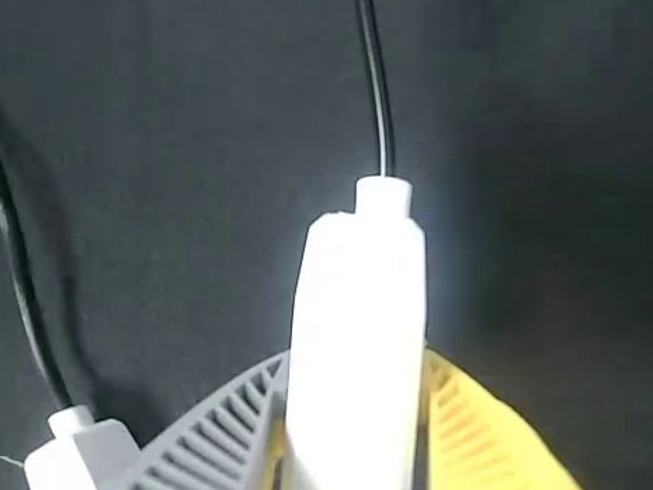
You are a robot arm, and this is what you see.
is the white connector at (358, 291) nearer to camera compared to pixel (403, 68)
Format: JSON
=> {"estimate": true}
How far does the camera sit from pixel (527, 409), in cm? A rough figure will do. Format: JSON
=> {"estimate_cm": 16}
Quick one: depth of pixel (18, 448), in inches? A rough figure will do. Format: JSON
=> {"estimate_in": 8}
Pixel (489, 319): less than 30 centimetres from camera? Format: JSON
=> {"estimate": true}
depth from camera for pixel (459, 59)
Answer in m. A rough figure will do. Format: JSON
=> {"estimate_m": 0.16}
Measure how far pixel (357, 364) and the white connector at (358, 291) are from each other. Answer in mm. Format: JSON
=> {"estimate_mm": 12}
